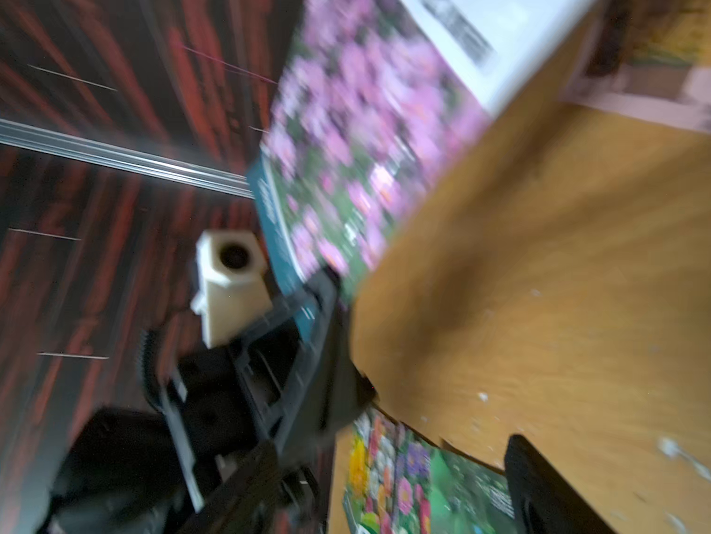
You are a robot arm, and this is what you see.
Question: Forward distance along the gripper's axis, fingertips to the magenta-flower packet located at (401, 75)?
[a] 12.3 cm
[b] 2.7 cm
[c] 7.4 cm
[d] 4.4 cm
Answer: c

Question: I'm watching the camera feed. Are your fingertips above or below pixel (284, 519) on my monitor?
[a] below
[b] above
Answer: b

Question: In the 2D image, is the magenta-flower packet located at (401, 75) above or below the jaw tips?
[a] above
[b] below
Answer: a

